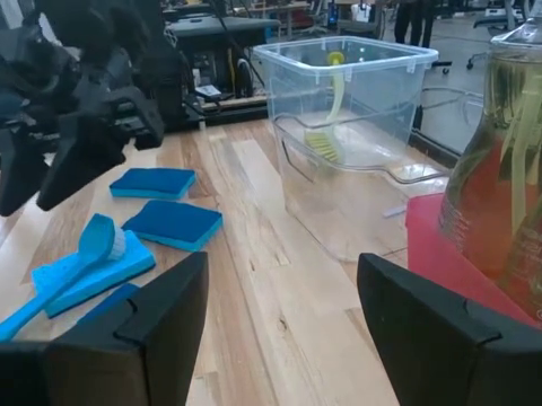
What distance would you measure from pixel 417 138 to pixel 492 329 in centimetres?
57.8

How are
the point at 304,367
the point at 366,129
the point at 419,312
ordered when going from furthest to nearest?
1. the point at 366,129
2. the point at 304,367
3. the point at 419,312

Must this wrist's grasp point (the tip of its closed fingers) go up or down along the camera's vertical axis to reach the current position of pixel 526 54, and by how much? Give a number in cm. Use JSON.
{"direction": "up", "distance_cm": 10.8}

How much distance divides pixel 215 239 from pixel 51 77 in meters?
0.21

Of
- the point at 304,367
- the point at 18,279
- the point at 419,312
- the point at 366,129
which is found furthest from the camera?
the point at 366,129

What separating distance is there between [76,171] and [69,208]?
0.23 meters

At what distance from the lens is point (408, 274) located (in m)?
0.09

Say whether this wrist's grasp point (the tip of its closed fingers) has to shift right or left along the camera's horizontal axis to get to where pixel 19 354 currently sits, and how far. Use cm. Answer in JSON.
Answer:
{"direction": "left", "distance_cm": 2.8}

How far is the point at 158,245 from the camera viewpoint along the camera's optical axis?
392 mm

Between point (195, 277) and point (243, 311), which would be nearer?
point (195, 277)

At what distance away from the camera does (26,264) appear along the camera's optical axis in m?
0.38

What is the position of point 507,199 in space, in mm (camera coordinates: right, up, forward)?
(154, 3, 247)

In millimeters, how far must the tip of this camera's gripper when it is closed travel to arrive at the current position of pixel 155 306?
48

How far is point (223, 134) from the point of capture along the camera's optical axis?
2.071ft

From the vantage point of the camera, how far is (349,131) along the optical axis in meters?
0.49

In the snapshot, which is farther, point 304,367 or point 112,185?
point 112,185

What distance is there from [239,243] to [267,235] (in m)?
0.03

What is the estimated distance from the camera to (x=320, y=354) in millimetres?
256

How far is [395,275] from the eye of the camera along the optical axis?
0.293ft

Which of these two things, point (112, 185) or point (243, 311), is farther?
point (112, 185)

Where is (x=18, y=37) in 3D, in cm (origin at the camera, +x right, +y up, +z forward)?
(-18.9, 12.4, 25.9)

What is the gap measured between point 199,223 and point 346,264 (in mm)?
163

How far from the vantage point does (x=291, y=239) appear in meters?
0.37

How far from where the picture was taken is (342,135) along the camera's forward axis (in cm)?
48.6

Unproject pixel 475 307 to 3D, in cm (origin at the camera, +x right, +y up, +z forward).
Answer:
(4.0, -2.0, 7.3)

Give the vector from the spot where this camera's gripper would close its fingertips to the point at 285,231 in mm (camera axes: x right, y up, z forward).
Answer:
(10, -11, 270)

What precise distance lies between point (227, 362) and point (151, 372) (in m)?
0.21
